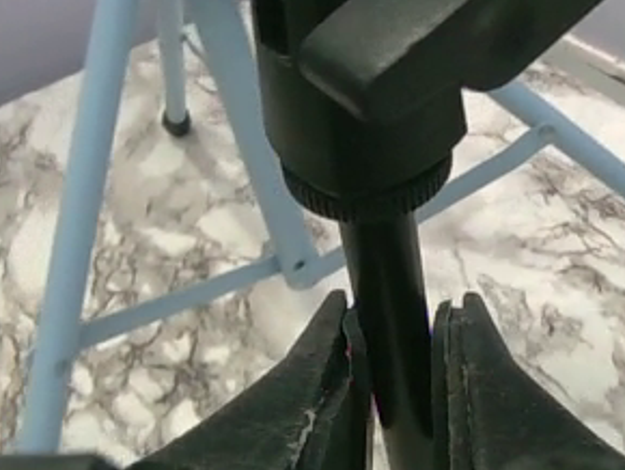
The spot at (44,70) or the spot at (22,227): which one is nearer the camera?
the spot at (22,227)
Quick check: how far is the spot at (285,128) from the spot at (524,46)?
3.0 cm
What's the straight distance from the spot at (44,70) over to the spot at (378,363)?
69.0 cm
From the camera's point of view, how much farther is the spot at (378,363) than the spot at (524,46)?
5.0 cm
